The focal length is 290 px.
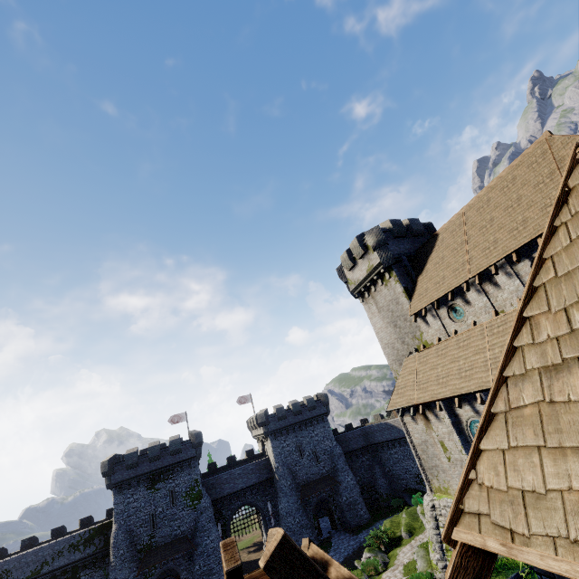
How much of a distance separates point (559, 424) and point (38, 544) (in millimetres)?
55564

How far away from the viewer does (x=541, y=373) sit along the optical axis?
2.69 metres

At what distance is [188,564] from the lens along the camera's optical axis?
3350cm

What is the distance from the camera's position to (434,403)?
61.1 feet

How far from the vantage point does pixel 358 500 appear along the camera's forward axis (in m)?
40.5

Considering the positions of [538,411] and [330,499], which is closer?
[538,411]

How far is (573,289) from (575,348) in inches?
23.2

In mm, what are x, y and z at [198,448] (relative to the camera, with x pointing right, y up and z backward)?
(-12170, -21252, -38750)

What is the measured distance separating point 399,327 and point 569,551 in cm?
2414

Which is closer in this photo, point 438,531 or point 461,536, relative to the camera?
point 461,536

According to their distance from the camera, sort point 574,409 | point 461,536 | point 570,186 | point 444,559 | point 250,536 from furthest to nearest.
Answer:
point 250,536 > point 444,559 > point 570,186 > point 461,536 > point 574,409

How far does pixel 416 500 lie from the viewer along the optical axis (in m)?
32.5

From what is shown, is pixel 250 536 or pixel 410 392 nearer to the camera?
pixel 410 392

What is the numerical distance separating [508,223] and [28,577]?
183ft

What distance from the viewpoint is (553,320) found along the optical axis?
277cm

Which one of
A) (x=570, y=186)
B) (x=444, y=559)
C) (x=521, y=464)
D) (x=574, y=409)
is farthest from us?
(x=444, y=559)

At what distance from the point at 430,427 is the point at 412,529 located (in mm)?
16219

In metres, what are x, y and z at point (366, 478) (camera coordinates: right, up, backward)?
(11.94, -29.12, -44.69)

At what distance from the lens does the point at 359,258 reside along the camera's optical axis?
1082 inches

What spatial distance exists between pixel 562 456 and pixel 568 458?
45 millimetres

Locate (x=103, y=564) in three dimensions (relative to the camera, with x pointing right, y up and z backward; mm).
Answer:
(-21674, -32115, -33750)

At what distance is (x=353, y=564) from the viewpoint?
2991 cm

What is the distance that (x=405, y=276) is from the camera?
24.7 meters
